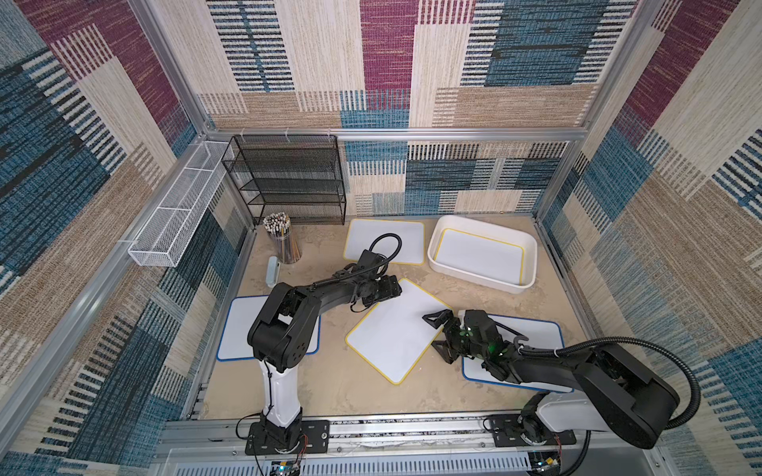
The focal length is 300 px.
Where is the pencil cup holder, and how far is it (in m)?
(277, 225), 0.959 m
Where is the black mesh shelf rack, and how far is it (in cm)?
(298, 176), 111.5 cm
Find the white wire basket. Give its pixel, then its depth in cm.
(162, 241), 71.5 cm
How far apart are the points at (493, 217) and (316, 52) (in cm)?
86.8
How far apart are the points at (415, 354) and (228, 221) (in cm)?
81.3
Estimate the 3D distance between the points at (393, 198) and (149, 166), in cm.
77.2
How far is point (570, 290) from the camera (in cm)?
107.2
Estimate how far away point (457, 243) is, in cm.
113.9
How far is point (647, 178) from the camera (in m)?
0.76
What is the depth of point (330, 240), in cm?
116.4
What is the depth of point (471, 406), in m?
0.80
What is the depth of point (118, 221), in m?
0.65
